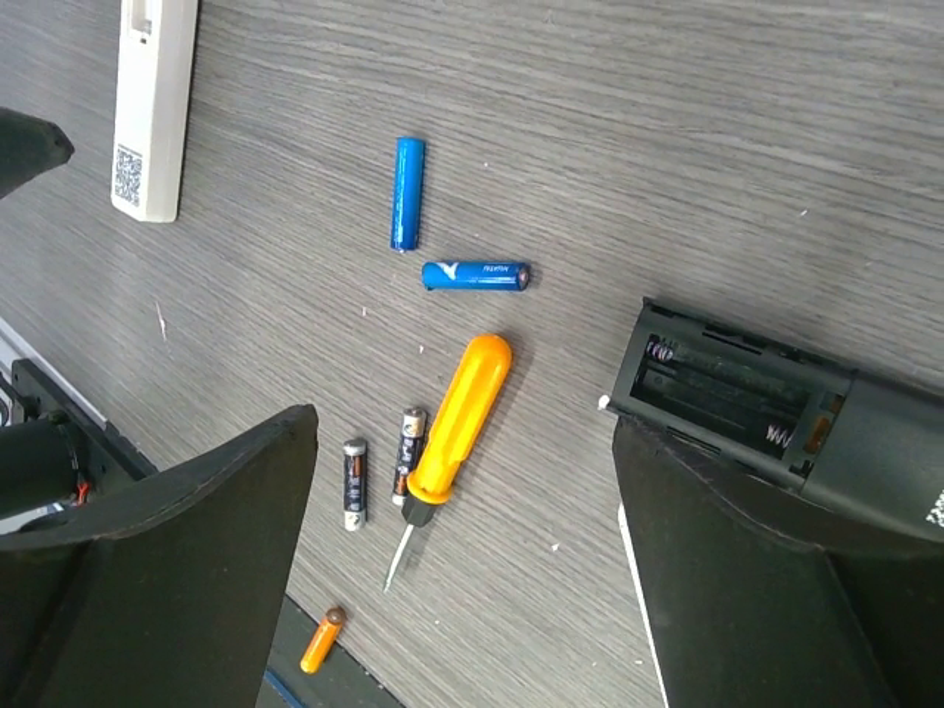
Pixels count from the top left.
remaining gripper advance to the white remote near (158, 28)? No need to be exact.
21 cm
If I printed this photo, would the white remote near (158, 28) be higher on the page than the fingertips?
yep
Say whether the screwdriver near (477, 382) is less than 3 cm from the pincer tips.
nope
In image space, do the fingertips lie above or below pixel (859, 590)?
above
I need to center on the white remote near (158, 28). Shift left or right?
left
